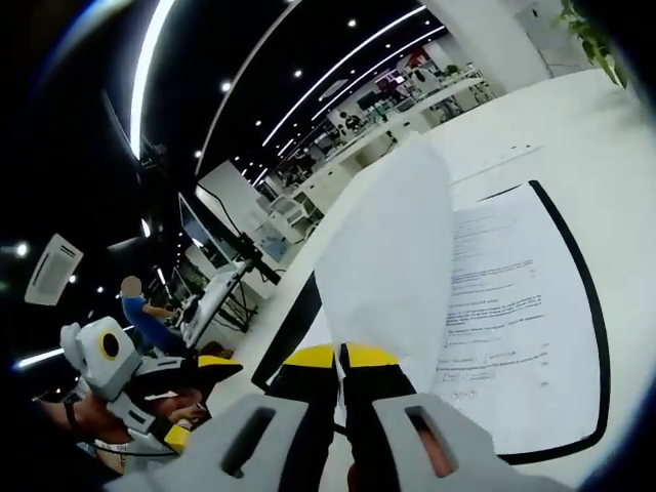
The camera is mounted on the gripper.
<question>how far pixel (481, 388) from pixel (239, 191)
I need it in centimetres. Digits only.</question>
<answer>498.8</answer>
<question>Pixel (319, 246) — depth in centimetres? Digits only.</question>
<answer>62.8</answer>
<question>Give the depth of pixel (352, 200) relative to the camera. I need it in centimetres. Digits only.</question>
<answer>75.7</answer>
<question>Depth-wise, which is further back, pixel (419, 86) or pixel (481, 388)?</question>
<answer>pixel (419, 86)</answer>
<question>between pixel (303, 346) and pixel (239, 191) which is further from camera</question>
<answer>pixel (239, 191)</answer>
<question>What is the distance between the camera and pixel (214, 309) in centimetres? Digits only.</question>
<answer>46.1</answer>
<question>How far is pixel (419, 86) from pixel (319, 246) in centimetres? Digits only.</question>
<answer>434.0</answer>
